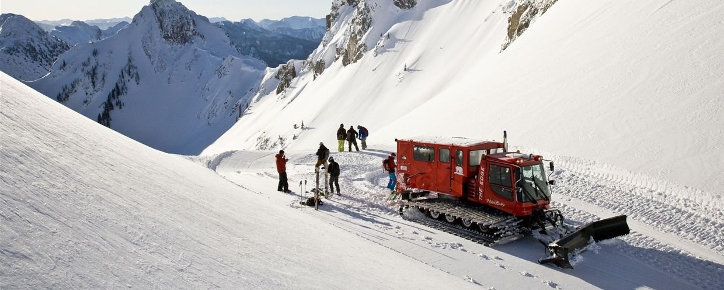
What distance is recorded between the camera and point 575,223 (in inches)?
487

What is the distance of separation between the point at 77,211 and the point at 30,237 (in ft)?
2.68

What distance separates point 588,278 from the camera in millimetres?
9086

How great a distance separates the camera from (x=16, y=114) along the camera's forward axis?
563 cm

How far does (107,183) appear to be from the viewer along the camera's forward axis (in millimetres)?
5410

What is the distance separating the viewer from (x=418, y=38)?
66688 millimetres

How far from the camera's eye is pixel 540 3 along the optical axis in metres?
42.8

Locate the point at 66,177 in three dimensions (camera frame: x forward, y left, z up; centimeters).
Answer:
(486, 341, -37)

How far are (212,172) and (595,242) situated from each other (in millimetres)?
11954

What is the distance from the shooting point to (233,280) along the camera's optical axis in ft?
14.3

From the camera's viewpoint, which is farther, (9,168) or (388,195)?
(388,195)

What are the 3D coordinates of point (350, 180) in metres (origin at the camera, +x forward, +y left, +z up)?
(17.83, 0.48, -1.52)

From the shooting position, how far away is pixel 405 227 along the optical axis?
464 inches

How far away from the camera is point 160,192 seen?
6258 millimetres

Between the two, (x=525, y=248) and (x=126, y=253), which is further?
(x=525, y=248)

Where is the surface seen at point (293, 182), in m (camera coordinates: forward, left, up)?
(18.20, 2.96, -1.62)

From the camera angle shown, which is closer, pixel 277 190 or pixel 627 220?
pixel 627 220

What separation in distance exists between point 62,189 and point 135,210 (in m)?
0.78

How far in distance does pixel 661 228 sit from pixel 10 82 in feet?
51.4

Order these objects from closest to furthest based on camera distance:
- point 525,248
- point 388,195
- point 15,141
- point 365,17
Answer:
point 15,141 < point 525,248 < point 388,195 < point 365,17

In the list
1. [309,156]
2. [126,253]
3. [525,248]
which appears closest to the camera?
[126,253]

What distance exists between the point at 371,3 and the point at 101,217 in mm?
80299

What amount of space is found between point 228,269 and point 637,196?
44.9 ft
